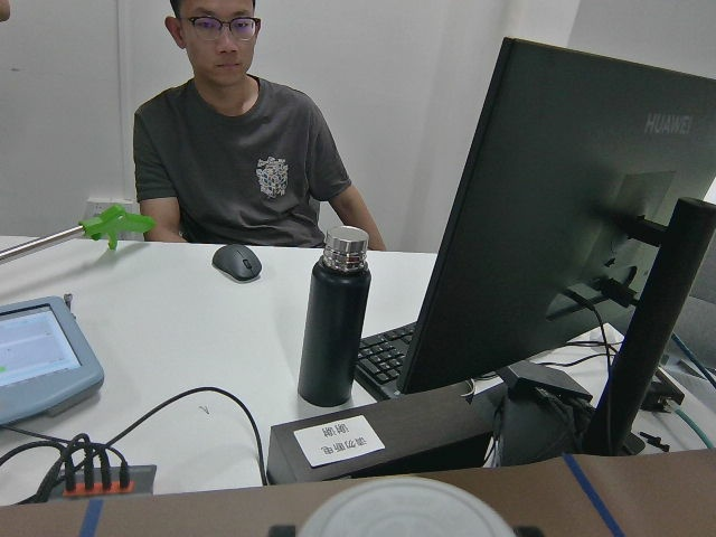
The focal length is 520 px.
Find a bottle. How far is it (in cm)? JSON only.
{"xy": [341, 274], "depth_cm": 58.4}
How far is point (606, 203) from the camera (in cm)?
50.9
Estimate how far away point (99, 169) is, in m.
2.065
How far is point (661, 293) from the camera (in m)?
0.528
